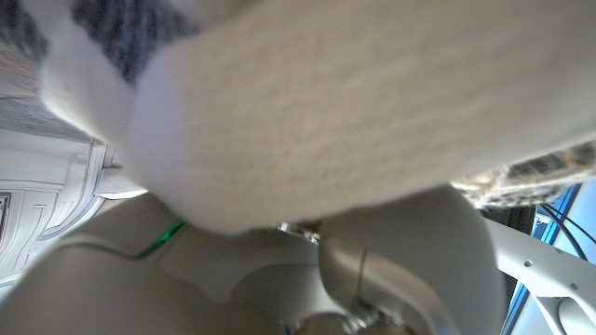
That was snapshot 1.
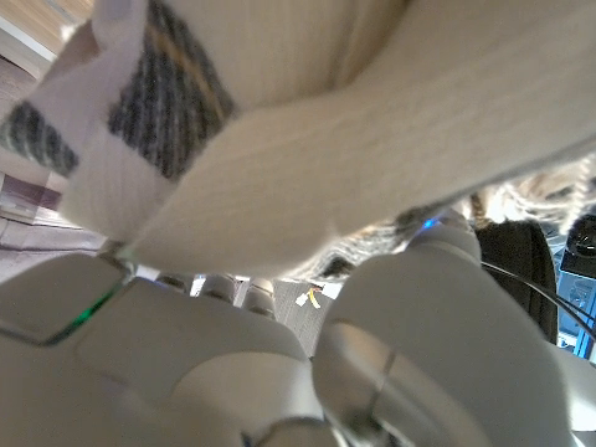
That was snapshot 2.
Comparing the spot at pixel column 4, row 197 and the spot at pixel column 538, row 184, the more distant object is the spot at pixel column 4, row 197.
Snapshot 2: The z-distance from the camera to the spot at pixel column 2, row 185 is 39.8 cm.
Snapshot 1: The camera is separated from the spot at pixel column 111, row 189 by 51.4 cm.
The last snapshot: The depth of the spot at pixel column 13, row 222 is 41.3 cm.
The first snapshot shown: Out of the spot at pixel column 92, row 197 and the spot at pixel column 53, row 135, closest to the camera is the spot at pixel column 53, row 135.
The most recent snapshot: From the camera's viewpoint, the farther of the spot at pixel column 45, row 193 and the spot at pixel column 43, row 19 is the spot at pixel column 45, row 193.
